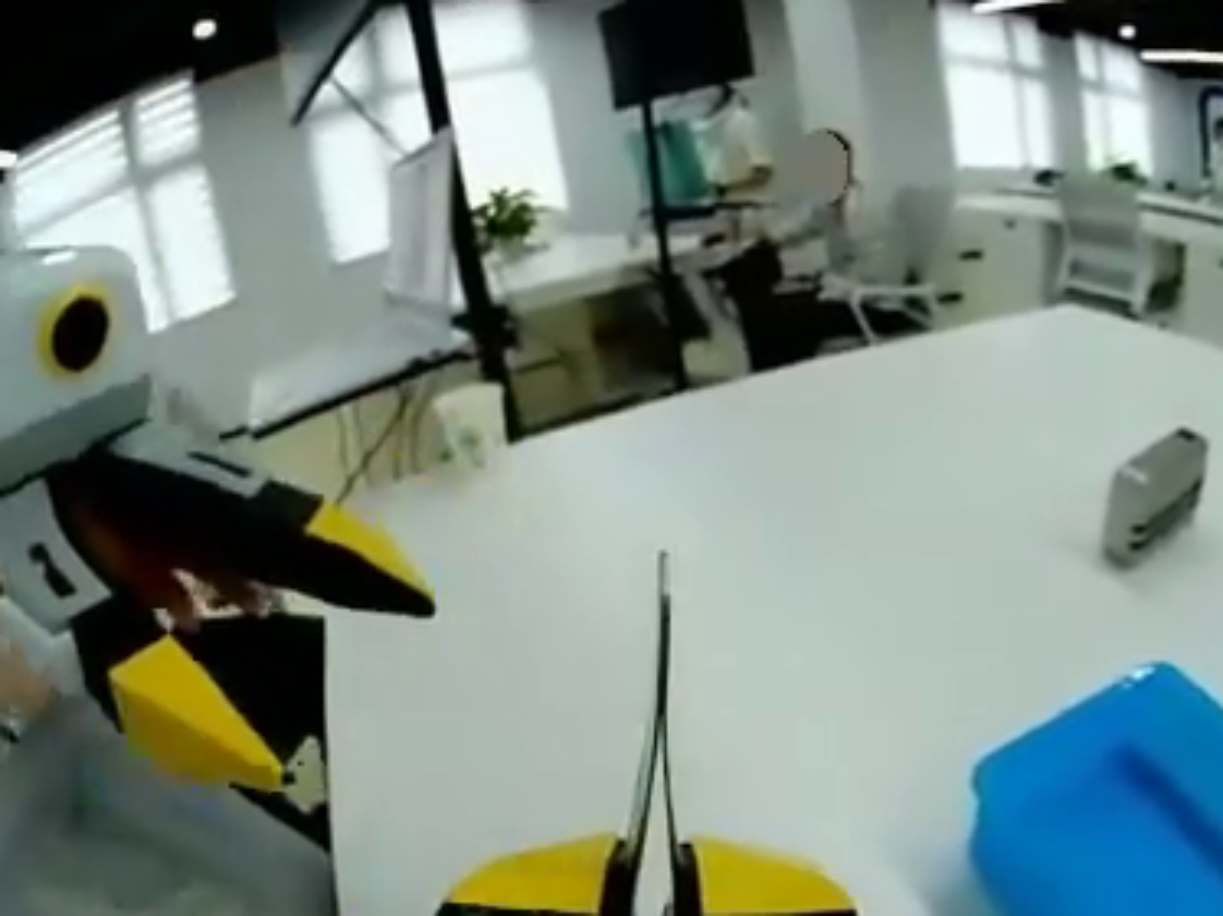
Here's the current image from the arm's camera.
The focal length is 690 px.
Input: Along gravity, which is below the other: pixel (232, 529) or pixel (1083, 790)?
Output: pixel (1083, 790)
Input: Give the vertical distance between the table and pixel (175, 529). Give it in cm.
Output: 19.5 centimetres
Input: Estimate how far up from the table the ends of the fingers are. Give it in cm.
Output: 14.9 centimetres
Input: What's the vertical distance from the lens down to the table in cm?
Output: 26.1 centimetres
